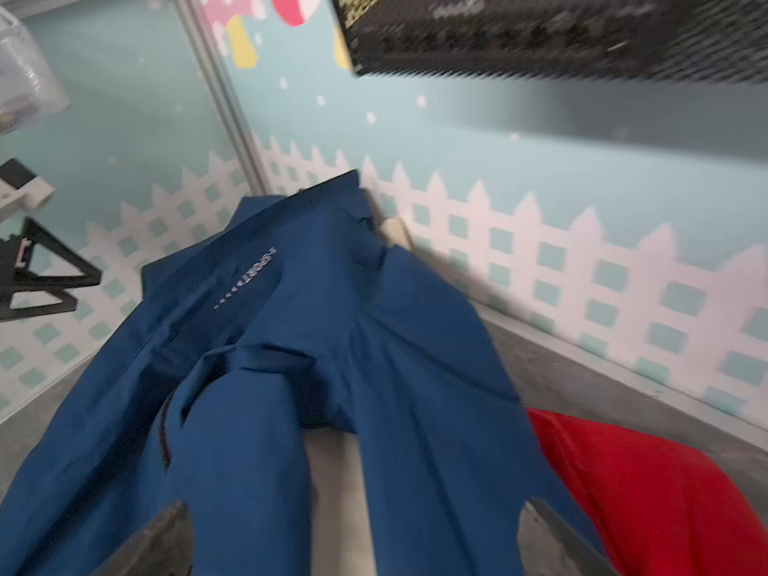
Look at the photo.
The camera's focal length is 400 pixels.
In the pointing direction, the distance still to close between the jaws and the red garment near (670, 515) is 13.2 centimeters.
Moving straight along its axis, the tool tip reaches the level of the beige garment near (339, 515) after 13.8 centimeters.
Measured at the fingertips, my distance to the navy jacket near (288, 343) is 28.3 centimeters.
The horizontal offset in the image from the tool tip to the beige garment near (339, 515) is 1.4 centimeters to the left.
